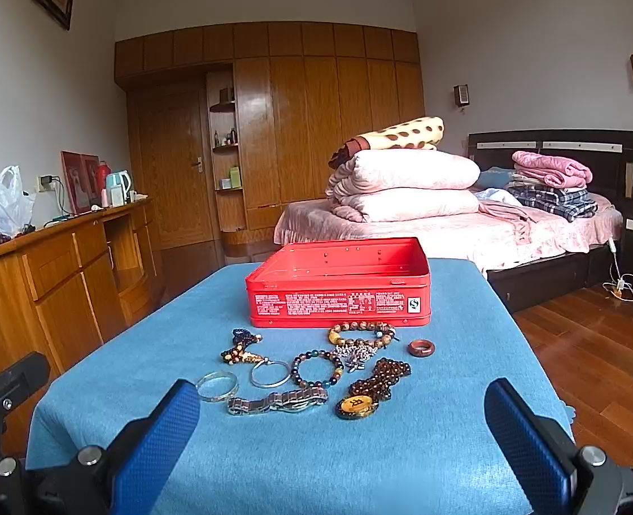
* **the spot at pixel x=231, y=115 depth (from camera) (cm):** 362.7
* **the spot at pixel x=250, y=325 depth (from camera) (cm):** 48.1
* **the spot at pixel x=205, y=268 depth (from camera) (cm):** 301.4
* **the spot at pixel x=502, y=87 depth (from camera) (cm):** 267.9
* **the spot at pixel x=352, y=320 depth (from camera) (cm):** 43.9
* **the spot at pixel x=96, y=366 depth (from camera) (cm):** 38.2
